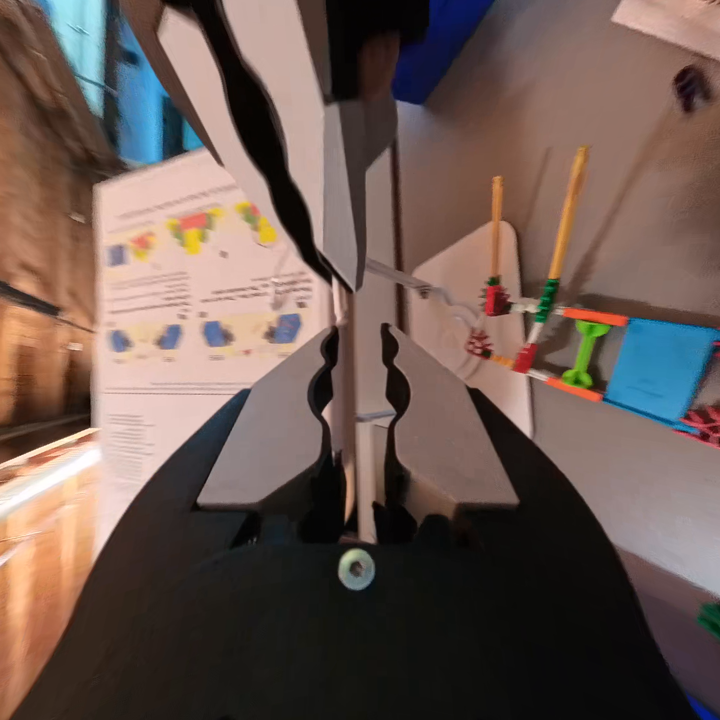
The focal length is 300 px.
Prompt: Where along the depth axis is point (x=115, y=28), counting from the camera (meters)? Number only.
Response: 4.589

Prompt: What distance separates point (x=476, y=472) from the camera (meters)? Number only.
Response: 0.069

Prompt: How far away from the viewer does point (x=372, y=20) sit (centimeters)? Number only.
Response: 8.2

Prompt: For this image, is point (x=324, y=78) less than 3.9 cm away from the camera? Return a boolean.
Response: false

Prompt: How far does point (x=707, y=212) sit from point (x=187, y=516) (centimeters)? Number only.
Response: 27.7

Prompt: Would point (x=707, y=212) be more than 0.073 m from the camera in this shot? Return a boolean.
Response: true

